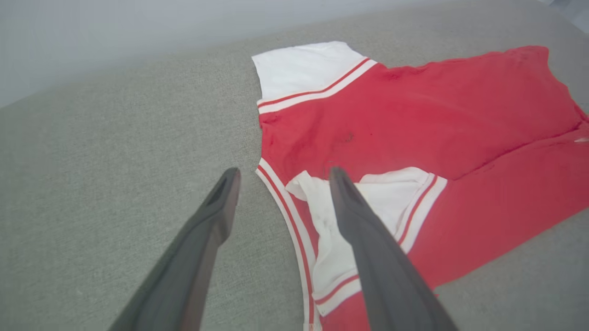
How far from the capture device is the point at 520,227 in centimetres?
22.8

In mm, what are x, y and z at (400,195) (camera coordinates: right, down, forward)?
(101, 36, 213)

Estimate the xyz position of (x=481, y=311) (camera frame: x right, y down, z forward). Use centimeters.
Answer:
(17.4, 14.3, 19.7)

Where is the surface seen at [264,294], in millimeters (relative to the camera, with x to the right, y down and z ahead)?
(-25, 114, 186)

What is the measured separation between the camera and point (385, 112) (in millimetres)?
269

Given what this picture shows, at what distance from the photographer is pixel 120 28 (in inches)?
15.02

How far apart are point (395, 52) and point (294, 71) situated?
16.4cm

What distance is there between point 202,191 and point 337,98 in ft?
0.594

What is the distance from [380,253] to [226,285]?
16.6cm

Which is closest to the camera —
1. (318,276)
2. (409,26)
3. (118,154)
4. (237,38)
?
(318,276)

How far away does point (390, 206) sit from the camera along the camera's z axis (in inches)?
8.26

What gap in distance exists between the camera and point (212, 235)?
74 millimetres

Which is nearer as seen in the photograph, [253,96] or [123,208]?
[123,208]

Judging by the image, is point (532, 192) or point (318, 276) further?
point (532, 192)

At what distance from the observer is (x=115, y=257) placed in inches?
7.54

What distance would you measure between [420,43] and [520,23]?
0.266m

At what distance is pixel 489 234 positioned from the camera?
0.221 metres

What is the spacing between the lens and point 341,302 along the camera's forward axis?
0.582 ft

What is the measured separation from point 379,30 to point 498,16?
27.2 cm

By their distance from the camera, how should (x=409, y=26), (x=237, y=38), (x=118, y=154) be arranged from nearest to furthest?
1. (x=118, y=154)
2. (x=409, y=26)
3. (x=237, y=38)

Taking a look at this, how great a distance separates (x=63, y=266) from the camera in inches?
7.35

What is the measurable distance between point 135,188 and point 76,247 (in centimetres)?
7.0

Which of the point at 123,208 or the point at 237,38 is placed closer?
the point at 123,208
